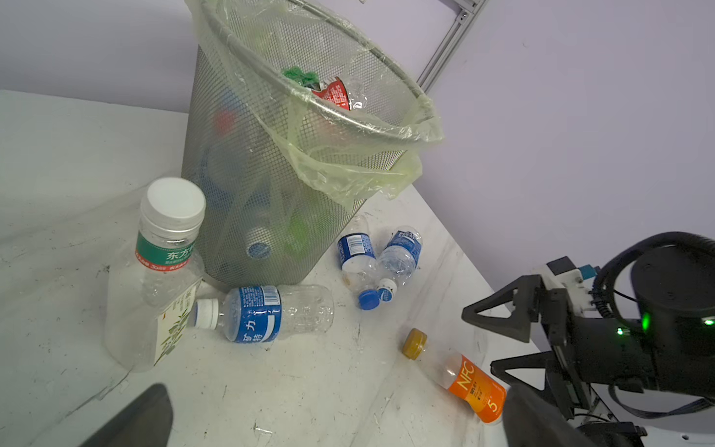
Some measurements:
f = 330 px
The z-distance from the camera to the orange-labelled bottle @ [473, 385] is 19 inches.
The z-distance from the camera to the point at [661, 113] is 24 inches.
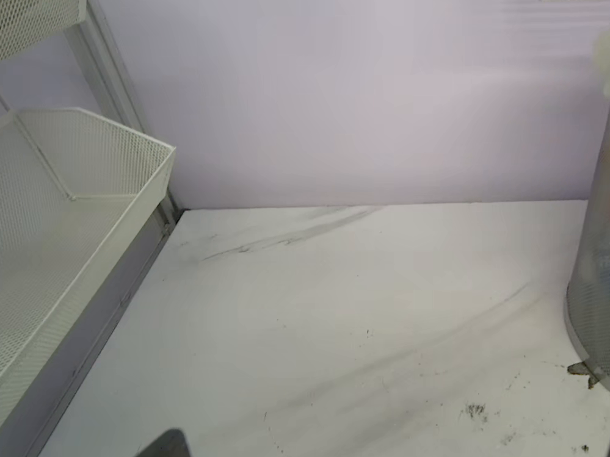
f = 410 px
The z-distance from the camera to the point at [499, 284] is 19 inches.
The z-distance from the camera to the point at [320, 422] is 16 inches.
